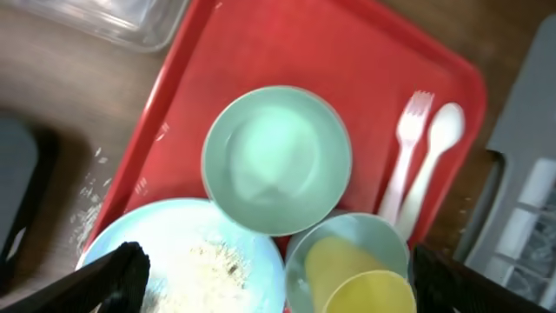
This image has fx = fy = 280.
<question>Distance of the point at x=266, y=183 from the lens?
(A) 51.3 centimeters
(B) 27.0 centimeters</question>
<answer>(B)</answer>
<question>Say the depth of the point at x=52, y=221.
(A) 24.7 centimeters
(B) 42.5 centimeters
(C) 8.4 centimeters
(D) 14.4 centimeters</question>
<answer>(A)</answer>
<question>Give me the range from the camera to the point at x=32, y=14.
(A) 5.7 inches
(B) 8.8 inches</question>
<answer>(B)</answer>
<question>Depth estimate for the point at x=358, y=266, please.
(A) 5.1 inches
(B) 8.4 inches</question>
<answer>(B)</answer>
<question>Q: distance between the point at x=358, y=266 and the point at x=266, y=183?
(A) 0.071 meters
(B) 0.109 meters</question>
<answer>(B)</answer>
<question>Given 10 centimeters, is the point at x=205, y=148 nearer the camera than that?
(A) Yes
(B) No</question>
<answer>(B)</answer>
